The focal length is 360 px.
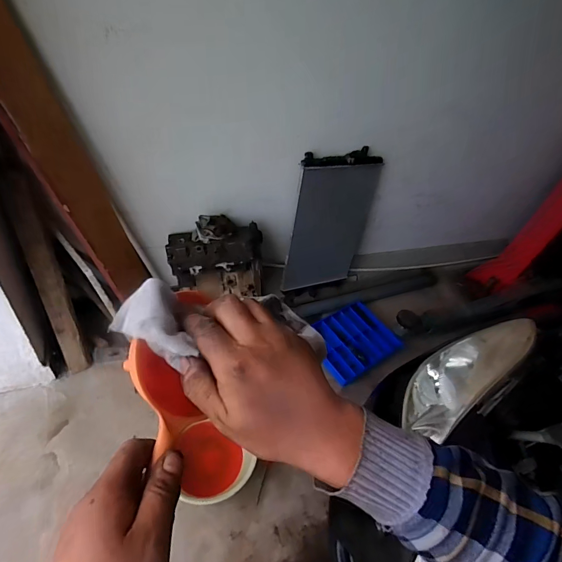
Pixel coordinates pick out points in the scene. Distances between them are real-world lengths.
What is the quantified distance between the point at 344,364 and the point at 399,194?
36.72 inches

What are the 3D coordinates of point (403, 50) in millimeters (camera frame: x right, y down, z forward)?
(514, -967, 1492)

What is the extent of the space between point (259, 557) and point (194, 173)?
1.417 m

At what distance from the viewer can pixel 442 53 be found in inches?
57.39

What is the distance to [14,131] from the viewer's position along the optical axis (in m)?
0.906

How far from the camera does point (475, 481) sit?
262 mm

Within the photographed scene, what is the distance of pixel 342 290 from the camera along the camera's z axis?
2.066m

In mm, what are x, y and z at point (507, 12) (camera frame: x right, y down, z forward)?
(889, -1049, 1392)

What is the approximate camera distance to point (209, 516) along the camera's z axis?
4.064ft

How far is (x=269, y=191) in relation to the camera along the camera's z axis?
157.0cm

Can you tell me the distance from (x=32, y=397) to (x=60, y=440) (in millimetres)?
264

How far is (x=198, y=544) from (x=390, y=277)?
1.630 m

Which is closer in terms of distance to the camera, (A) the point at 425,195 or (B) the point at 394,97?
(B) the point at 394,97

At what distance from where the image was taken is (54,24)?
3.223 feet

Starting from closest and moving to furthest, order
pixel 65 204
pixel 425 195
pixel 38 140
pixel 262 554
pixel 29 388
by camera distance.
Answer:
pixel 38 140
pixel 65 204
pixel 262 554
pixel 29 388
pixel 425 195

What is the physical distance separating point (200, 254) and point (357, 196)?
845 mm

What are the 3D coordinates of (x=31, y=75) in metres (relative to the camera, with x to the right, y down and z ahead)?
(-0.642, -0.528, 0.913)

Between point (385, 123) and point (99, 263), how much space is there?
4.511ft

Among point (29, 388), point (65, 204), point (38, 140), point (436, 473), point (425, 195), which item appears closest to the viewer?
point (436, 473)

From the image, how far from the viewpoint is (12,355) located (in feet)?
4.243

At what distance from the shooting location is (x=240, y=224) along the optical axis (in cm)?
162.5

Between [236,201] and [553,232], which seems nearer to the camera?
[236,201]

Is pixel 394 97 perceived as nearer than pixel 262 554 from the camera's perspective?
No
